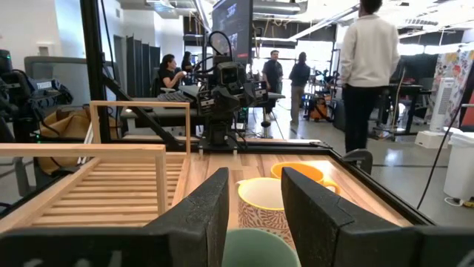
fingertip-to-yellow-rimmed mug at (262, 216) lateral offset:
right by 20 mm
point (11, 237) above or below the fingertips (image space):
below
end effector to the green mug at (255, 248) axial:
99 mm
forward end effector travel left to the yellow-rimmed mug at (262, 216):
125 mm
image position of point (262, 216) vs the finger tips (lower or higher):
lower
